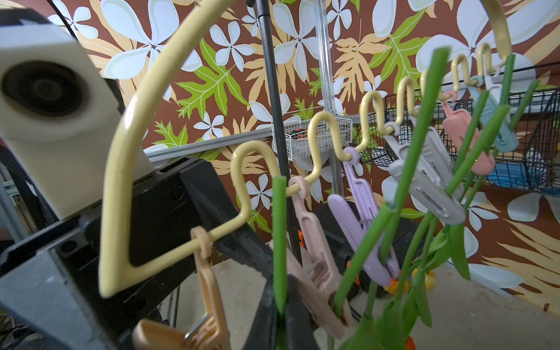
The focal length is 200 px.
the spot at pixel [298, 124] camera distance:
79.0 cm
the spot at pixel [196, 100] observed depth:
64.6 cm
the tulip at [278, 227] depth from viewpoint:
7.2 cm
